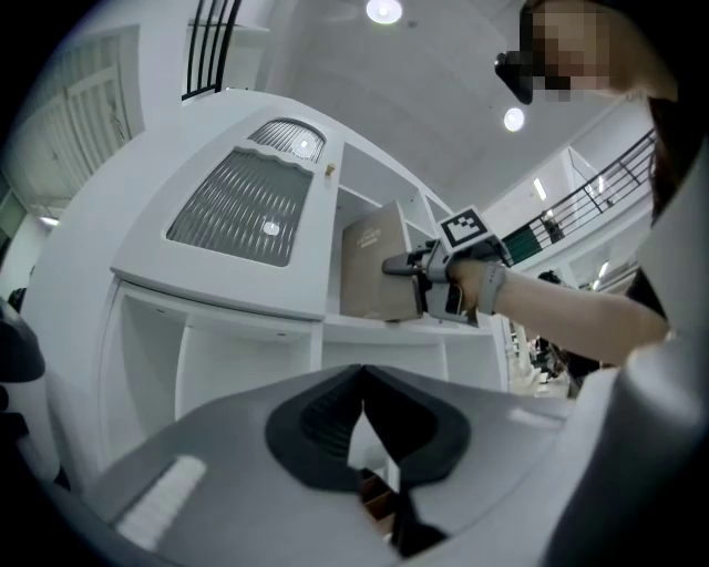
Question: Of point (223, 391) and point (421, 219), which sits deeper in the scene?
Answer: point (421, 219)

Question: am i right that point (459, 246) is further from camera than the point at (371, 277)
(Y/N)
Answer: N

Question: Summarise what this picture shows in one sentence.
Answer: A fisheye view shows a person using a gripper to hold a flat-sided, brownish-grey item in a white cabinet inside a bright building.

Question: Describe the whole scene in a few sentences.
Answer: A person wearing a wristband uses a hand-held gripper with a black-and-white square marker on it to hold a brownish-grey, box-like item at a white cabinet. The cabinet has a door with ribbed glass panels and several open compartments below. Around it is a bright indoor space with round ceiling lights and black railings, and another gripper's dark jaws show at the bottom of the view.

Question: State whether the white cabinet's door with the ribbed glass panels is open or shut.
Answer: It is open.

Question: Which is farther out, point (475, 199) or point (322, 291)?
Answer: point (475, 199)

Question: Which of point (448, 337) or point (307, 169) is the shorter distance from the camera?
Answer: point (307, 169)

